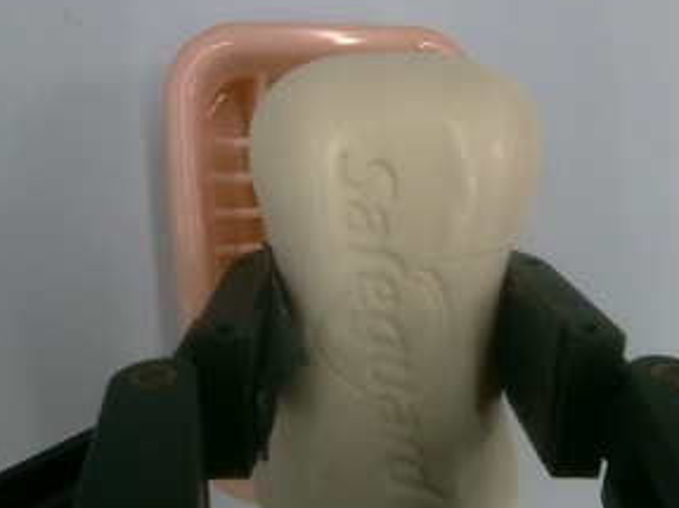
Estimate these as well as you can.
Where along the depth axis is the point at 36,365, counting from the camera?
Answer: about 144 mm
Where along the depth axis is the point at 618,298, counting from the camera?
Answer: about 195 mm
Where along the depth axis is the point at 143,320, counting from the camera?
Answer: about 150 mm
